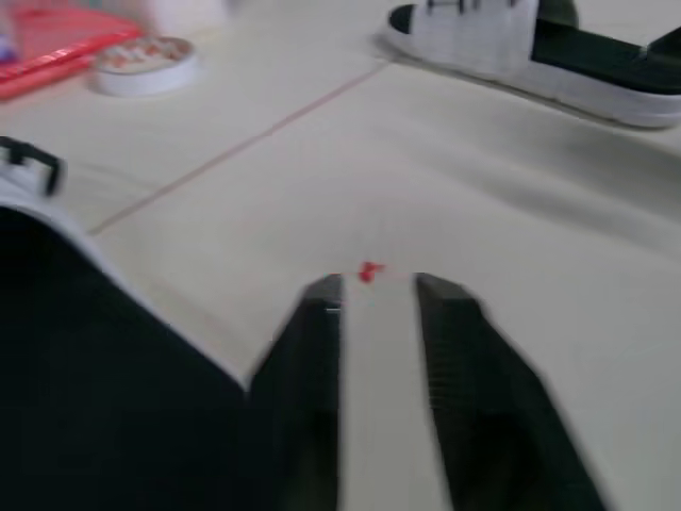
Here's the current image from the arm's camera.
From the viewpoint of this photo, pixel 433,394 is 81 mm away.
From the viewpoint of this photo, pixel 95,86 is 375 mm away.
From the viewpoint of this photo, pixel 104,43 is 370 mm away.
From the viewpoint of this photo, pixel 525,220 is 222 mm away.
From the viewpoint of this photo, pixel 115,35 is 373 mm away.
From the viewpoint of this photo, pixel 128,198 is 250 mm away.
